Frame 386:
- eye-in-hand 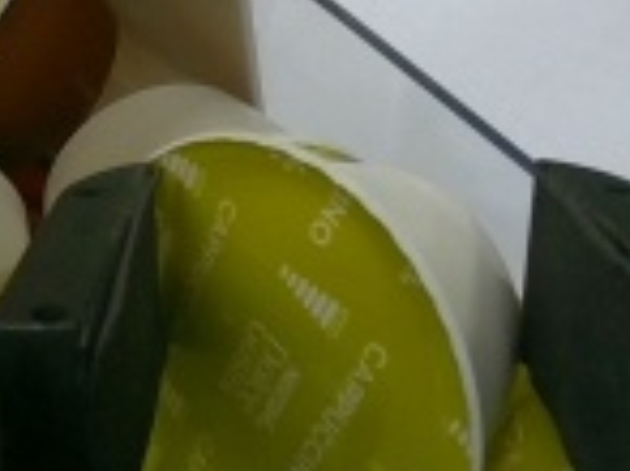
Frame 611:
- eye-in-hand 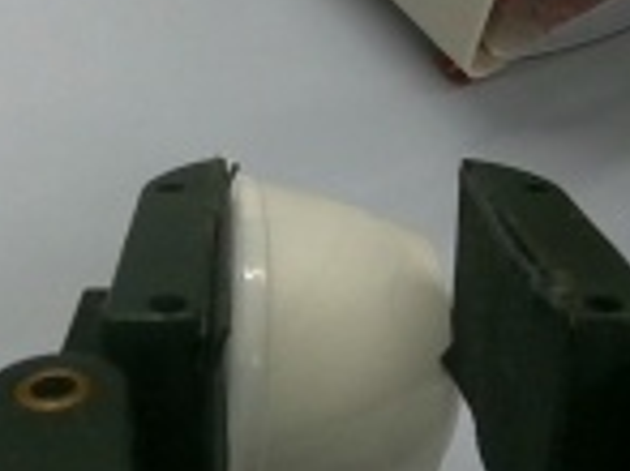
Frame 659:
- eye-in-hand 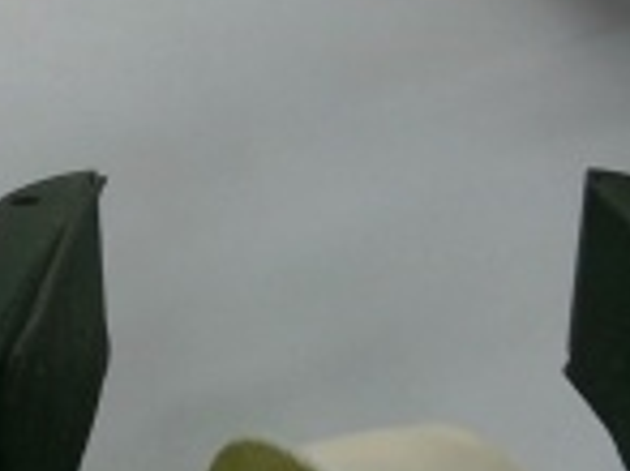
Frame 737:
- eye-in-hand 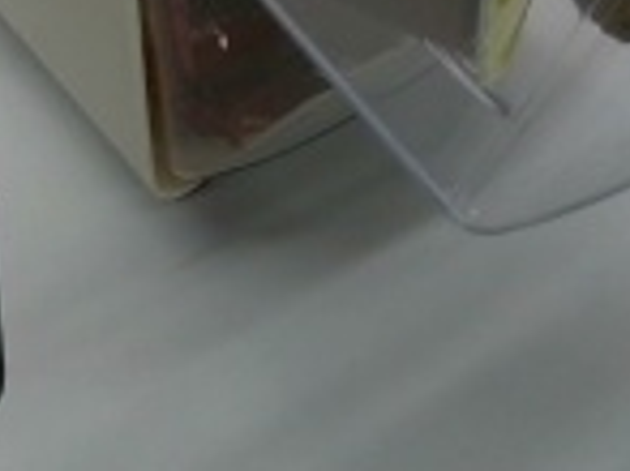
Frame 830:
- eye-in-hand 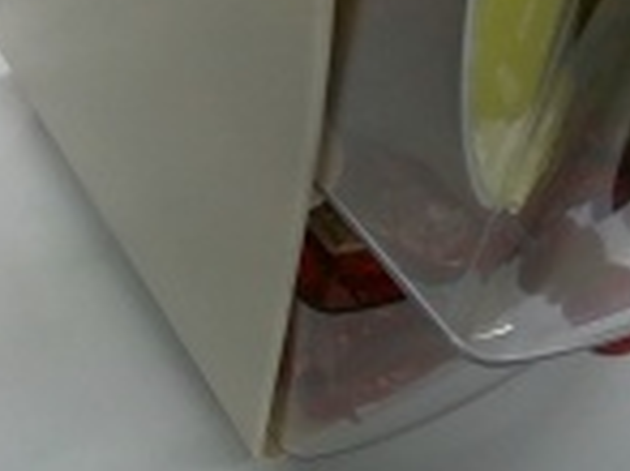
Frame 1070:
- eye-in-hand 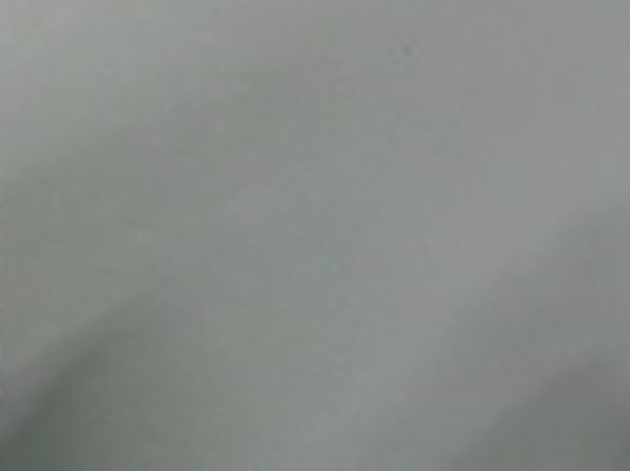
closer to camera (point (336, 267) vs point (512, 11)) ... point (336, 267)
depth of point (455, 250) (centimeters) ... 12.5
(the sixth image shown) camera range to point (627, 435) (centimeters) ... 11.5
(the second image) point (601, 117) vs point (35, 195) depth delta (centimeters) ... 3.2
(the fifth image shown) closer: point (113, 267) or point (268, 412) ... point (268, 412)
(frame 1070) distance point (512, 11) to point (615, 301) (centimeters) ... 4.9
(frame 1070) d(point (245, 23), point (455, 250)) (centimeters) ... 4.8
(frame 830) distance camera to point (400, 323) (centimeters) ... 15.4
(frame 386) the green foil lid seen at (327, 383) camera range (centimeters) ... 9.0
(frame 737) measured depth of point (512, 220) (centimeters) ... 12.6
